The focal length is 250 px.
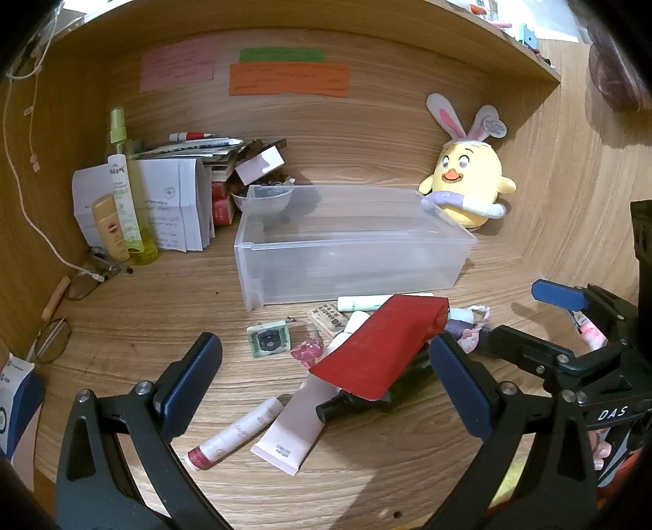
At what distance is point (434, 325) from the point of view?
0.588 feet

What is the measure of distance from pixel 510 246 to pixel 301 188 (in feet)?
1.388

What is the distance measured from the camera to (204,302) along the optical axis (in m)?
0.248

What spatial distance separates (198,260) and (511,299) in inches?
17.35

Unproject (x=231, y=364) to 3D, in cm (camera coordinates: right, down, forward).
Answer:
(-8.1, 8.7, 19.1)

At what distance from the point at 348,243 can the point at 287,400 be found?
0.467 feet

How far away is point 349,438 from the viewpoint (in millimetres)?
147

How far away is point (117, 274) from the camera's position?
0.263m

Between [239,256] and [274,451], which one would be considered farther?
[239,256]

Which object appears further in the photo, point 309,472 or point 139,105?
point 139,105

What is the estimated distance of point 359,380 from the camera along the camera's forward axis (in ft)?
0.458

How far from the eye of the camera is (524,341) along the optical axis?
97mm

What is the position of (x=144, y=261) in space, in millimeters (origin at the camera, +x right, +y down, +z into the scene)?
(-256, -3, 287)

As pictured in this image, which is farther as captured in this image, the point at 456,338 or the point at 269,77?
the point at 269,77

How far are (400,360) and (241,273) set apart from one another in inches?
5.91

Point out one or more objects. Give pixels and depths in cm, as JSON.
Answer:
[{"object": "red packet", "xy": [379, 347], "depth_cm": 16.7}, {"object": "mint tube", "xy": [367, 303], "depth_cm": 25.2}, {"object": "small square charm", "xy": [269, 338], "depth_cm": 19.8}, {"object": "white lip-balm stick", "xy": [236, 434], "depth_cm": 13.1}, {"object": "yellow chick plush", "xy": [469, 184], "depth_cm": 37.6}, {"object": "black bottle", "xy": [355, 402], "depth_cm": 14.6}]

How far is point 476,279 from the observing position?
316 millimetres

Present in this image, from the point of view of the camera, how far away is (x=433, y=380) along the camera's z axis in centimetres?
18.8
